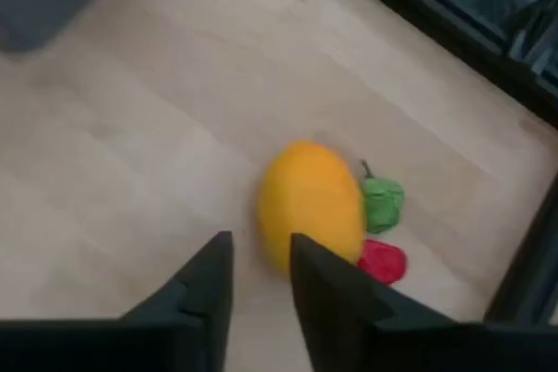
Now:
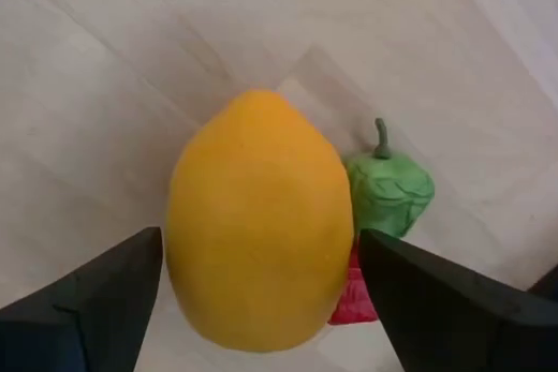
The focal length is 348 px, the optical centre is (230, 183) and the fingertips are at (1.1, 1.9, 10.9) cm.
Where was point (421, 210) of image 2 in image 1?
[399, 202]
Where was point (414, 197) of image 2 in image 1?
[393, 194]
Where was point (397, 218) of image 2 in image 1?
[386, 206]
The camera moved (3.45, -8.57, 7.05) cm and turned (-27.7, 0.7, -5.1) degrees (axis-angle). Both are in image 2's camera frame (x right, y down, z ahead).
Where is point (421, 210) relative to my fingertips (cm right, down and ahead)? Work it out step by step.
In image 1: (399, 202)
Lens distortion: small
Corrected for the turn = (399, 202) rotated by (27.7, -0.7, 5.1) degrees = (413, 42)
Disparity in y = 42 − 210 = -168 px
Pixels from centre = 42 − 183 = -141 px
Depth = (focal length × move down − pixels from centre × move ahead) ÷ disparity = (348 × (-8.57) − (-141) × 7.05) ÷ (-168) = (-2982.36 − (-994.05)) ÷ (-168) = -1988.31 ÷ (-168) = 11.8 cm
Right of the camera = (x − centre x) × depth ÷ focal length = (421 − 230) × 11.8 ÷ 348 = 6.5 cm
Down from the camera = (y − centre y) × depth ÷ focal length = (210 − 183) × 11.8 ÷ 348 = 0.9 cm
Offset = (right, down, depth) − fingertips = (6.5, 0.9, 11.8) − (1.1, 1.9, 10.9) = (5.4, -1.0, 0.9) cm
Would closing now pinch that exact spot? no
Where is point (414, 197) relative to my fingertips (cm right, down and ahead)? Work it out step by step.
In image 1: (393, 194)
Lens distortion: small
Corrected for the turn = (393, 194) rotated by (27.7, -0.7, 5.1) degrees = (410, 32)
Disparity in y = 32 − 197 = -165 px
Pixels from centre = 32 − 183 = -151 px
Depth = (focal length × move down − pixels from centre × move ahead) ÷ disparity = (348 × (-8.57) − (-151) × 7.05) ÷ (-165) = (-2982.36 − (-1064.55)) ÷ (-165) = -1917.81 ÷ (-165) = 11.6 cm
Right of the camera = (x − centre x) × depth ÷ focal length = (414 − 230) × 11.6 ÷ 348 = 6.1 cm
Down from the camera = (y − centre y) × depth ÷ focal length = (197 − 183) × 11.6 ÷ 348 = 0.5 cm
Offset = (right, down, depth) − fingertips = (6.1, 0.5, 11.6) − (1.1, 1.9, 10.9) = (5.0, -1.4, 0.7) cm
Would closing now pinch that exact spot? no
